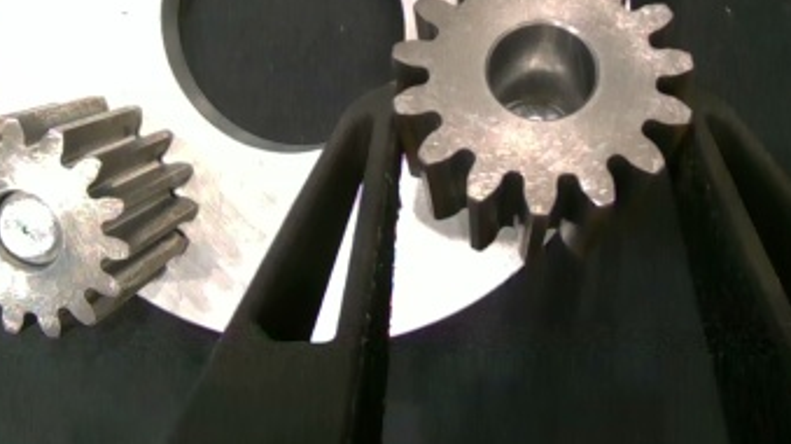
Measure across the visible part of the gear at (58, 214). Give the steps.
Real span ≈ 4.0 cm
Edges: (35, 108), (81, 320)
Apparent span = sqrt((81 - 35)^2 + (320 - 108)^2) = 217 px
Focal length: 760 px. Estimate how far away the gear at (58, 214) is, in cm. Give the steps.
Depth = focal length * real span / apparent span = 760 * 4.0 / 217 = 14.0 cm
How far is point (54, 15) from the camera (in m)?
0.15
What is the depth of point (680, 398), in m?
0.17
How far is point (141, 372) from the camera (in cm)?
18.2
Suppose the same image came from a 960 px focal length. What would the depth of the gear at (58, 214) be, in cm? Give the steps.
Depth = focal length * real span / apparent span = 960 * 4.0 / 217 = 17.7 cm
